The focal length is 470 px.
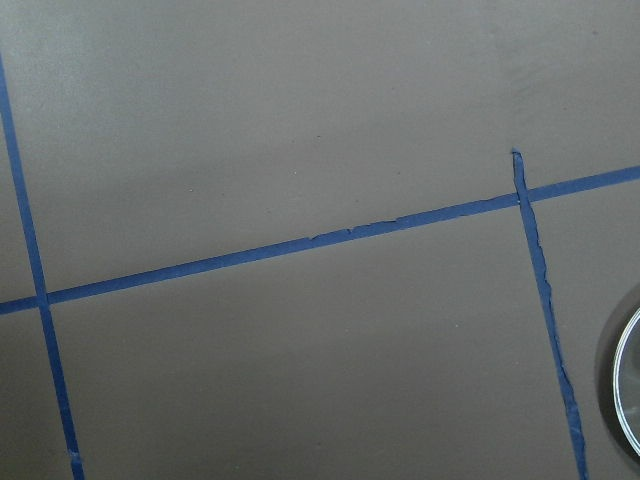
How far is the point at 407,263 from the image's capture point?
1.198ft

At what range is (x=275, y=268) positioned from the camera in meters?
0.38

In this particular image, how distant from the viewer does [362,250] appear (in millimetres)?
369

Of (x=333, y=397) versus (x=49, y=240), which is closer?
(x=333, y=397)

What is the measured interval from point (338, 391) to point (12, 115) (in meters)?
0.36

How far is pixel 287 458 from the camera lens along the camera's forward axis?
1.226ft

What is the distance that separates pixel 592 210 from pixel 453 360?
15.5 centimetres

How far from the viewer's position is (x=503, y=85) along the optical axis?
35.8cm

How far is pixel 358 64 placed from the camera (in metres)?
0.37

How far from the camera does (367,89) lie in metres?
0.37

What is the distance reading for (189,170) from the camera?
0.38 meters

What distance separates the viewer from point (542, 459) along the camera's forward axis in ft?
1.16

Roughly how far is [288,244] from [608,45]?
28.8cm

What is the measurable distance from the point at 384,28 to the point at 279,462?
35.7 centimetres

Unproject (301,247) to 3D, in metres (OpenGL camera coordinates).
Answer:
(-0.015, -0.004, -0.374)

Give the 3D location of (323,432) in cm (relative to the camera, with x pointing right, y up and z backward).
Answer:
(0.2, -15.1, -37.1)

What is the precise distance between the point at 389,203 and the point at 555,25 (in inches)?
7.28

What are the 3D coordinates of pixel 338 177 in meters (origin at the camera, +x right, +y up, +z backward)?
(0.014, 0.052, -0.371)

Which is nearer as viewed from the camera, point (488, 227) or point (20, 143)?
point (488, 227)

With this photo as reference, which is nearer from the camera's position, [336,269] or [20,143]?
[336,269]

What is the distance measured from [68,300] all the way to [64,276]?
0.068ft
